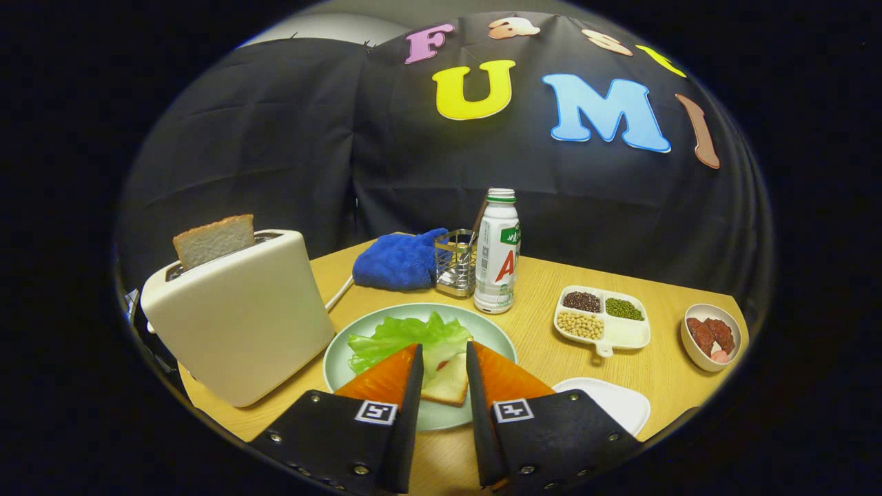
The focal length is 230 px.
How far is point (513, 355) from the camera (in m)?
0.206
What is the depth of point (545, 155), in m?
0.536
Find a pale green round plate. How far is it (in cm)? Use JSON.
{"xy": [439, 415], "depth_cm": 15.8}
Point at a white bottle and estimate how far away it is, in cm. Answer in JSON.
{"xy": [500, 224], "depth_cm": 29.2}
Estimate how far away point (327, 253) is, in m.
1.004
